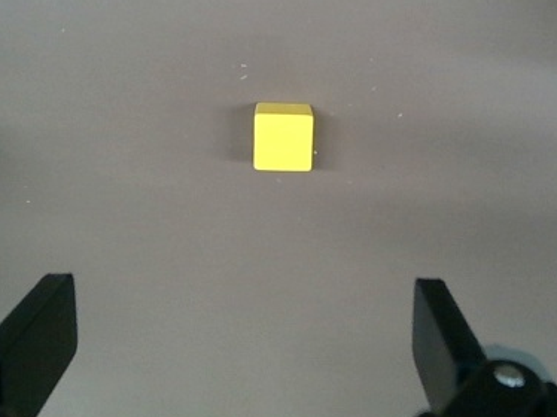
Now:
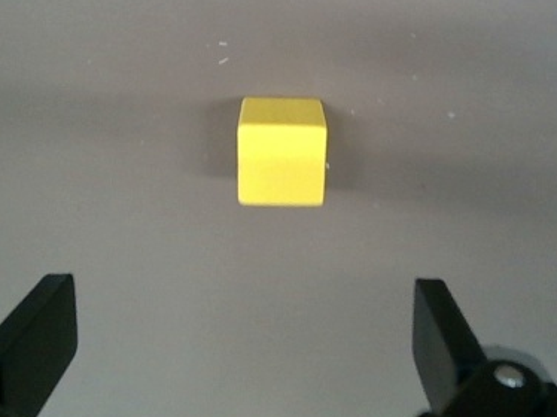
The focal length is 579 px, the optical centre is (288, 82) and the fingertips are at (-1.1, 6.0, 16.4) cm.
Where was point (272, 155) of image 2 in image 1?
[277, 134]
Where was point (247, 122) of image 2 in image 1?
[260, 113]
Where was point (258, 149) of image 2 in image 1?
[267, 131]
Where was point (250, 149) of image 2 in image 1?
[262, 130]
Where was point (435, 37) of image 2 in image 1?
[387, 62]
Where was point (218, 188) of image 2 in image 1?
[239, 169]
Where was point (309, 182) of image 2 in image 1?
[301, 153]
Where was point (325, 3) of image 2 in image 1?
[312, 39]
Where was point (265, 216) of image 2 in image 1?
[270, 192]
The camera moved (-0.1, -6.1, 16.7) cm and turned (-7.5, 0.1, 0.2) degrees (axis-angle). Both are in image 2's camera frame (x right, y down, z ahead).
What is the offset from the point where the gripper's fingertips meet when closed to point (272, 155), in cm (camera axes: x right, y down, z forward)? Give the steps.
Same point in image 1: (277, 134)
Lens distortion: small
Corrected for the turn = (277, 134) rotated by (7.5, -0.1, -0.2) degrees = (276, 58)
Shift in y = 58 − 155 = -97 px
Pixels from centre = 58 − 82 = -24 px
Depth = (focal length × move down − pixels from centre × move ahead) ÷ shift = (579 × (-6.1) − (-24) × 16.7) ÷ (-97) = (-3531.9 − (-400.8)) ÷ (-97) = -3131.1 ÷ (-97) = 32.3 cm
Right of the camera = (x − centre x) × depth ÷ focal length = (272 − 288) × 32.3 ÷ 579 = -0.9 cm
Down from the camera = (y − centre y) × depth ÷ focal length = (155 − 82) × 32.3 ÷ 579 = 4.1 cm
From the fingertips = (right, down, depth) − fingertips = (-0.9, 4.1, 32.3) − (-1.1, 6.0, 16.4) = (0.2, -1.9, 15.9) cm
If I closed now, would that point be between the fingertips? no
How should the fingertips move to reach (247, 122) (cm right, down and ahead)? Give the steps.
Same point in image 1: (260, 113)
Lens distortion: small
Corrected for the turn = (260, 113) rotated by (7.5, -0.1, -0.2) degrees = (259, 37)
Shift in y = 37 − 122 = -85 px
Pixels from centre = 37 − 82 = -45 px
Depth = (focal length × move down − pixels from centre × move ahead) ÷ shift = (579 × (-6.1) − (-45) × 16.7) ÷ (-85) = (-3531.9 − (-751.5)) ÷ (-85) = -2780.4 ÷ (-85) = 32.7 cm
Right of the camera = (x − centre x) × depth ÷ focal length = (247 − 288) × 32.7 ÷ 579 = -2.3 cm
Down from the camera = (y − centre y) × depth ÷ focal length = (122 − 82) × 32.7 ÷ 579 = 2.3 cm
From the fingertips = (right, down, depth) − fingertips = (-2.3, 2.3, 32.7) − (-1.1, 6.0, 16.4) = (-1.2, -3.7, 16.3) cm
If I closed now, would that point be between the fingertips? no
